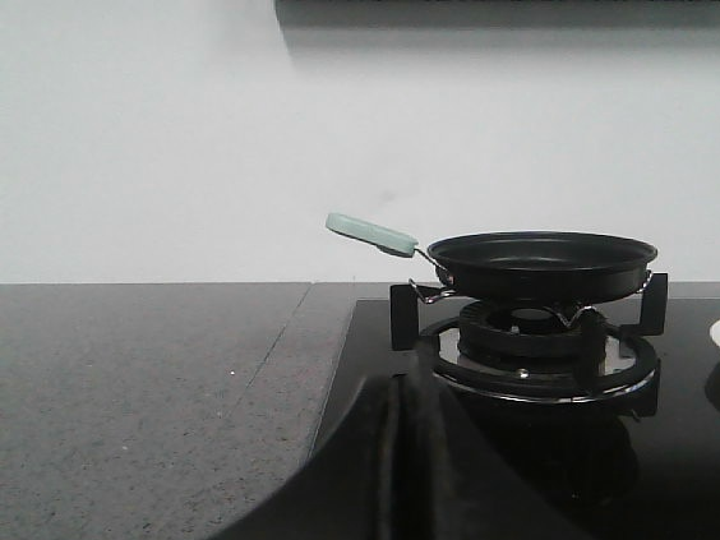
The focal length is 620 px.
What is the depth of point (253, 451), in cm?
35.3
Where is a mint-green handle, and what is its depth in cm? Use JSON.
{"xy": [390, 241], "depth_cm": 38.4}
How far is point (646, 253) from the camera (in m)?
0.440
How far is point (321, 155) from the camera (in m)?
0.709
